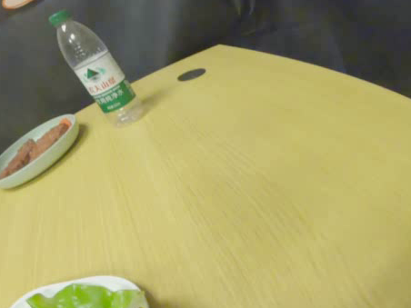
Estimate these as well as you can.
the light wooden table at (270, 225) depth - 20.6 cm.
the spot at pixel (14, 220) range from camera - 34.1 cm.
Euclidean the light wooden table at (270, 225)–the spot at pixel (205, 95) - 30.8 cm.
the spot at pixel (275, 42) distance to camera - 79.1 cm.
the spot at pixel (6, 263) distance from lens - 26.3 cm.
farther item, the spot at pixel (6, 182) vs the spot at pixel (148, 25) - The spot at pixel (148, 25).
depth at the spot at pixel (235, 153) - 29.9 cm.
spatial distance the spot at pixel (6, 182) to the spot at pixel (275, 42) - 78.3 cm.
